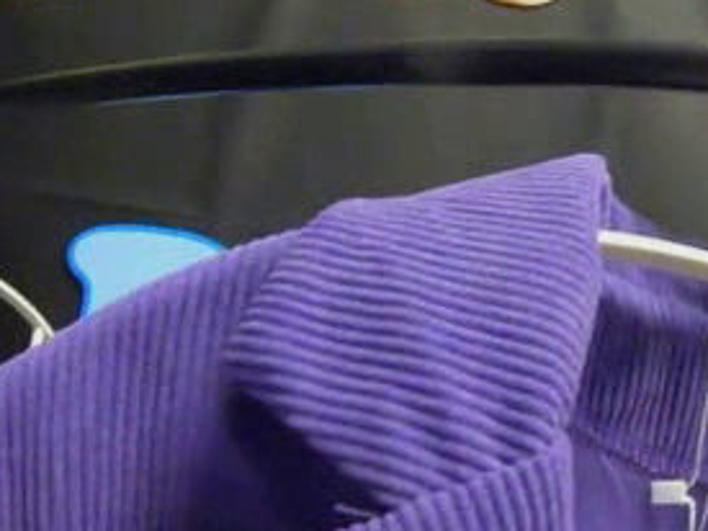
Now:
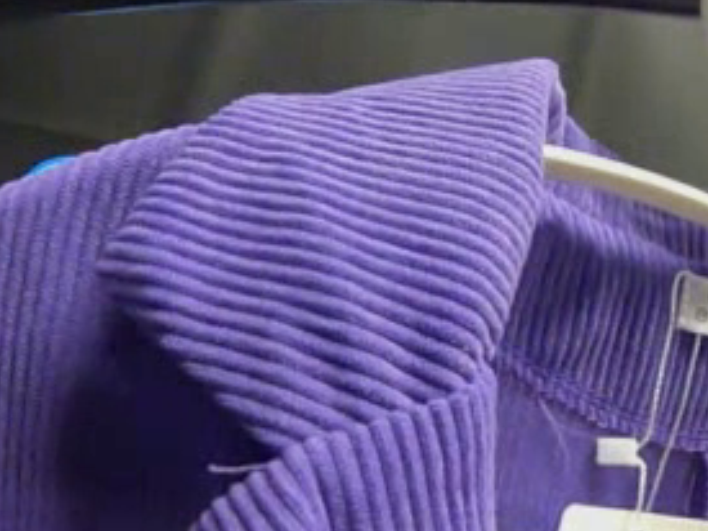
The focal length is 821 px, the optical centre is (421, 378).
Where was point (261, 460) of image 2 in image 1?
[374, 517]
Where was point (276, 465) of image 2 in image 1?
[388, 521]
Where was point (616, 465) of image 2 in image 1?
[668, 503]
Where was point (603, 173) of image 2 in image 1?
[648, 252]
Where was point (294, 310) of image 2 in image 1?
[399, 391]
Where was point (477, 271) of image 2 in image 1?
[551, 351]
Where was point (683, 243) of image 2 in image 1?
out of view
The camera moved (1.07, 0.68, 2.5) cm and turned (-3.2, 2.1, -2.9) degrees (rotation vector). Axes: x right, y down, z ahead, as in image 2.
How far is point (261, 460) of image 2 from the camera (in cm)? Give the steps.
Same point in image 1: (374, 517)
Lens distortion: too large to triangulate
Depth: about 11.2 cm
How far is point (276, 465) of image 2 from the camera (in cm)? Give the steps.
Same point in image 1: (388, 521)
Lens distortion: too large to triangulate
Depth: about 10.8 cm
